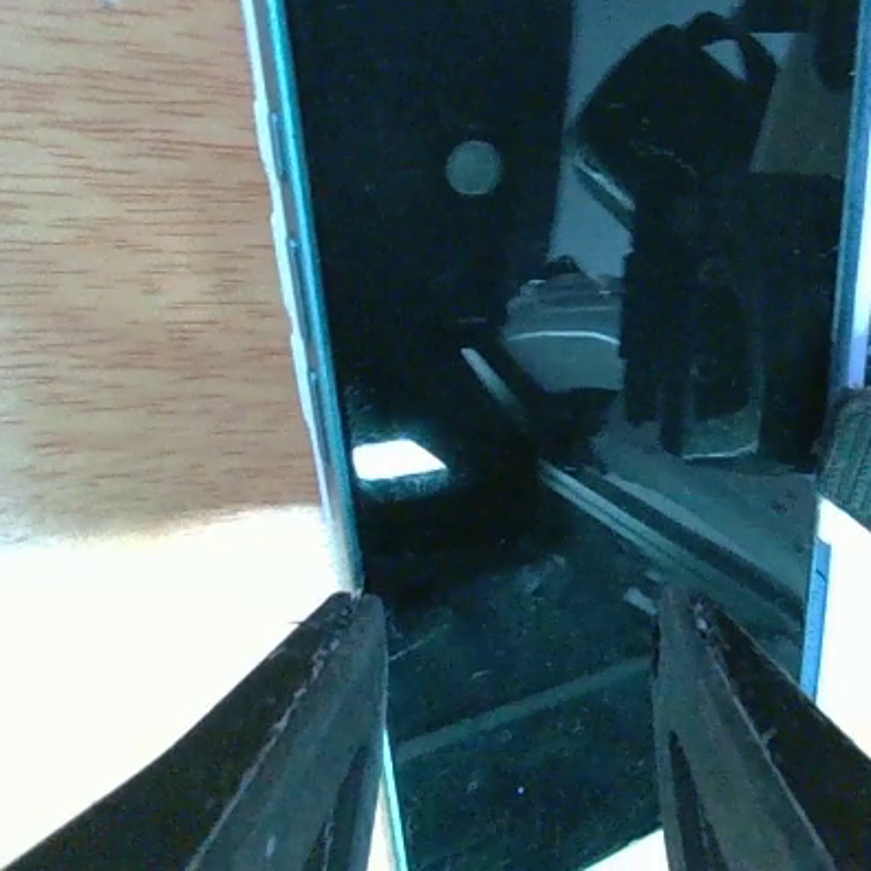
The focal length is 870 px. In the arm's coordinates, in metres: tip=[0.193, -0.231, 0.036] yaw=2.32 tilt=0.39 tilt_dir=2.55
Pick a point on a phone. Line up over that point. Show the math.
Phone: pixel (574, 54)
Spot straight below the gripper: (460, 533)
Error right in the image ~ 0.015 m
Error up in the image ~ 0.060 m
Image right, in the arm's axes = (cos(yaw), sin(yaw)) = (cos(2.32), sin(2.32)) = (-0.681, 0.732)
Image up, in the arm's axes = (-sin(yaw), cos(yaw)) = (-0.732, -0.681)
Move = error right * image right + error up * image up = 0.015 * (-0.681, 0.732) + 0.060 * (-0.732, -0.681) = (-0.054, -0.030) m
New position = tip + move = (0.193, -0.231) + (-0.054, -0.030) = (0.139, -0.261) m
Length of the move = sqrt((-0.054)**2 + (-0.030)**2) = 0.062 m
Already lined up (within 0.02 m)? 0.062 >= 0.02, so no
